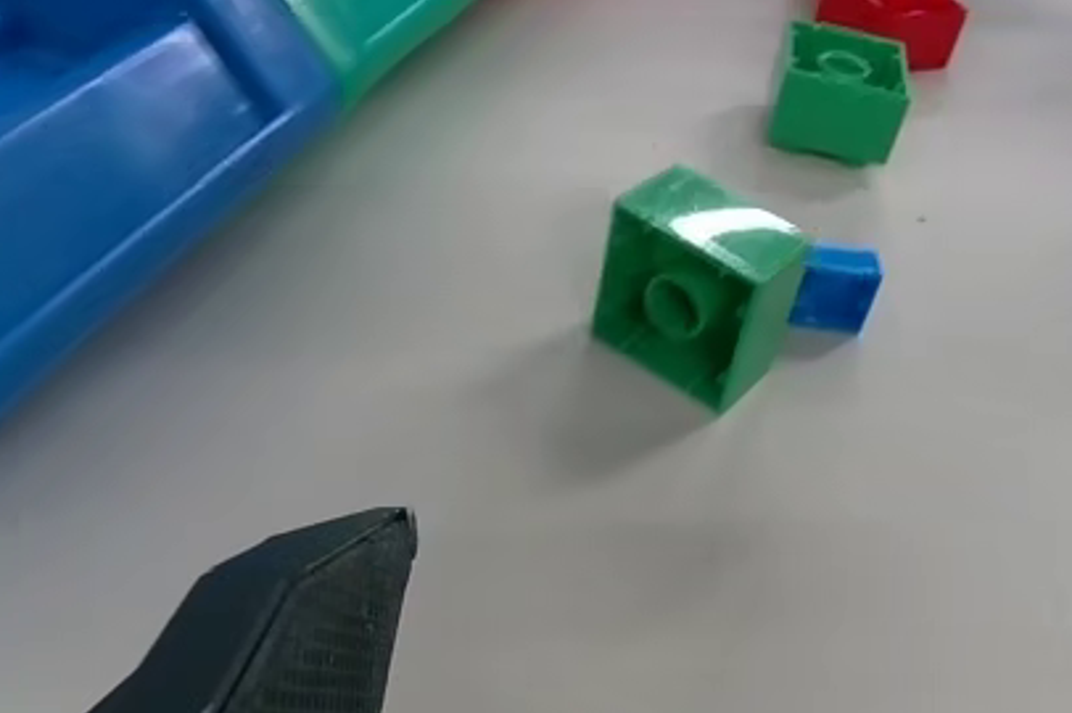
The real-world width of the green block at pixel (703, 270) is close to 3.7 cm.
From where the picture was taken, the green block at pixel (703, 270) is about 19.2 cm away.
